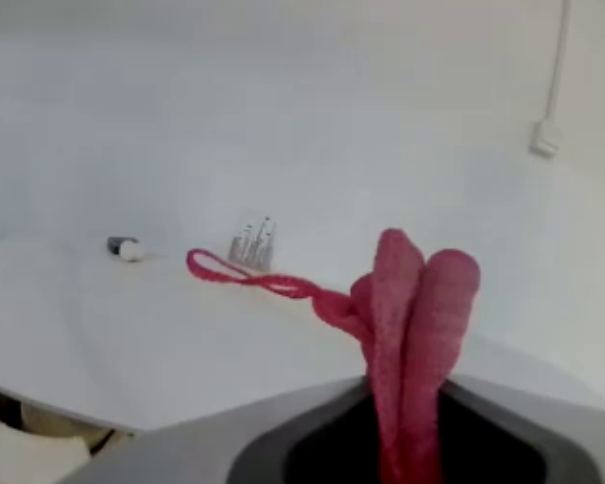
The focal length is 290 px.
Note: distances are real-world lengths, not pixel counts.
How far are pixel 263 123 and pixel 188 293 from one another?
455 mm

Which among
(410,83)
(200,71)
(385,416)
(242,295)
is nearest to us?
(385,416)

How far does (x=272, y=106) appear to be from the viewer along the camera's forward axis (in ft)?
2.394

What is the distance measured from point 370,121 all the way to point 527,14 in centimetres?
63.4

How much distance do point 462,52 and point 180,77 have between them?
78.2 cm

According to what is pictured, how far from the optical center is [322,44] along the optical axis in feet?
2.272

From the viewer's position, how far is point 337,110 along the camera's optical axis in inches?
27.55

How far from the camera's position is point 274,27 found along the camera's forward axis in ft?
2.339

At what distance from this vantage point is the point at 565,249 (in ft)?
1.973

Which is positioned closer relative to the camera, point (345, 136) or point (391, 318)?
point (391, 318)

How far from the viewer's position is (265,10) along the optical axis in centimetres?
71.4

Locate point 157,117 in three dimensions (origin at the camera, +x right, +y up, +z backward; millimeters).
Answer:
(-418, 336, -790)

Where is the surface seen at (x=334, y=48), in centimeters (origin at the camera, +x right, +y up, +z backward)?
(5.5, 51.1, -68.8)

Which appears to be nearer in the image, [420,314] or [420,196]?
[420,314]

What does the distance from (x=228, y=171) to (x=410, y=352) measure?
29.50 inches

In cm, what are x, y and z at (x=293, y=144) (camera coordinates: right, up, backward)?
(-2.9, 24.5, -72.8)

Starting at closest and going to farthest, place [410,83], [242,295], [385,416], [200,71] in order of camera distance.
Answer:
1. [385,416]
2. [242,295]
3. [410,83]
4. [200,71]

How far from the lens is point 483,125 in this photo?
2.055ft

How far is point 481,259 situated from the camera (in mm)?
658

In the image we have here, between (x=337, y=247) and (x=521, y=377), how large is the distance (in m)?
0.512

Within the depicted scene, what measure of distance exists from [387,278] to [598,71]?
1125mm

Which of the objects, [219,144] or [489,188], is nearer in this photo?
[489,188]

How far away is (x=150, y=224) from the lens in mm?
817
